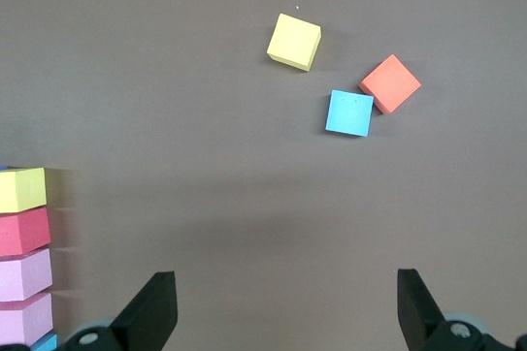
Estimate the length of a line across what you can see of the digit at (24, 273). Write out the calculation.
Real span ≈ 6.7 cm
Edge pixels: (22, 256), (27, 298)
Span in pixels = √((27 - 22)² + (298 - 256)²) = 42 px
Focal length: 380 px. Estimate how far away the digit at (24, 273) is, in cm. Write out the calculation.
Distance from the camera = focal length × real span / span in pixels = 380 × 6.7 / 42 = 60.6 cm
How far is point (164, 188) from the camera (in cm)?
61.8
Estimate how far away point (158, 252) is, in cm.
62.2
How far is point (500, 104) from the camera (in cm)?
59.1
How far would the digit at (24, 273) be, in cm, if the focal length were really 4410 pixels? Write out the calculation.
Distance from the camera = focal length × real span / span in pixels = 4410 × 6.7 / 42 = 703.5 cm
